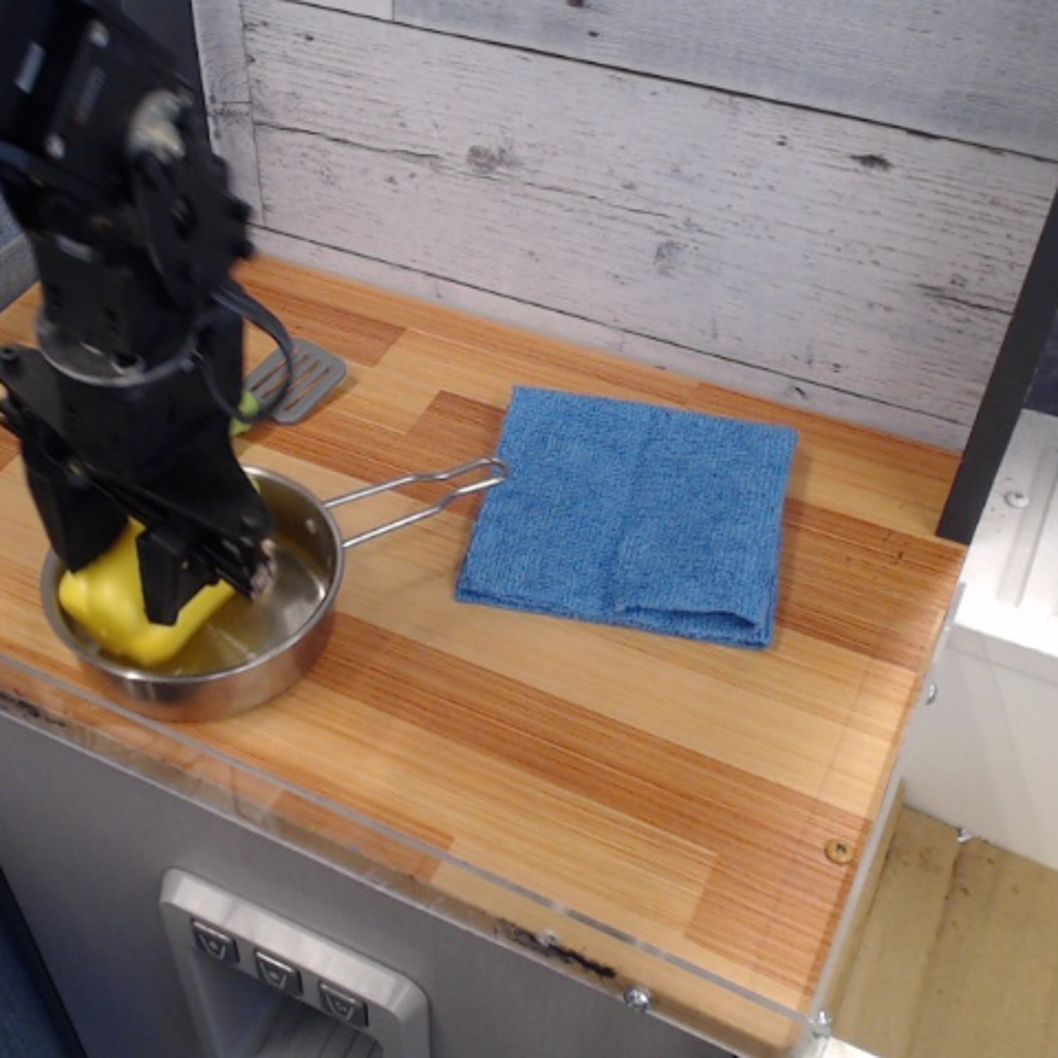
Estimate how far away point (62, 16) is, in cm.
25.2
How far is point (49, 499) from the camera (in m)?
0.397
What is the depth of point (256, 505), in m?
0.364
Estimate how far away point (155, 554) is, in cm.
37.4
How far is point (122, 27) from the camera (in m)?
0.256
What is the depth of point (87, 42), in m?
0.250
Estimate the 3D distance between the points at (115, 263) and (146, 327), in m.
0.024
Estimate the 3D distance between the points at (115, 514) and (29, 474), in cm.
3.9
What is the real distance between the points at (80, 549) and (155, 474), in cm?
6.7
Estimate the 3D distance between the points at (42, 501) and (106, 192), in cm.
14.7
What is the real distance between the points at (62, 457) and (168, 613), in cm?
5.5
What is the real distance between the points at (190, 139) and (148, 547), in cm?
12.6
